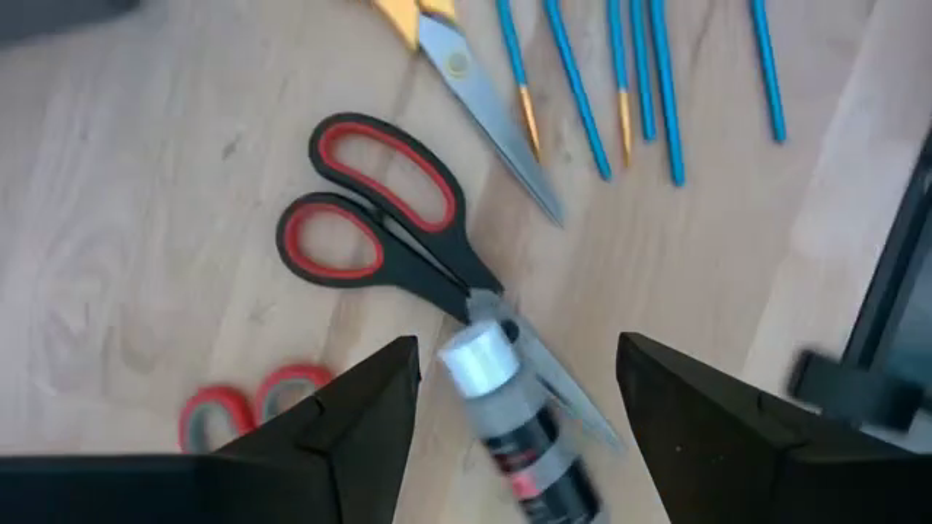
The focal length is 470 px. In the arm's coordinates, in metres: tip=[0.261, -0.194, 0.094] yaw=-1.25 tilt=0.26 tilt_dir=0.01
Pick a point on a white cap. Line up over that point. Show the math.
White cap: pixel (479, 358)
Spot straight below the gripper: (476, 288)
Error right in the picture ≈ -0.002 m
Error up in the picture ≈ -0.024 m
Picture right, in the arm's axes = (cos(yaw), sin(yaw)) = (cos(-1.25), sin(-1.25)) = (0.315, -0.949)
Picture up, in the arm's axes = (-sin(yaw), cos(yaw)) = (0.949, 0.315)
Move = error right × picture right + error up × picture up = -0.002 × (0.315, -0.949) + (-0.024) × (0.949, 0.315) = (-0.023, -0.006) m
New position = tip + move = (0.261, -0.194) + (-0.023, -0.006) = (0.238, -0.200) m
Distance to move = √((-0.023)² + (-0.006)²) = 0.024 m
Already lined up (within 0.02 m)? 0.024 ≥ 0.02, so no
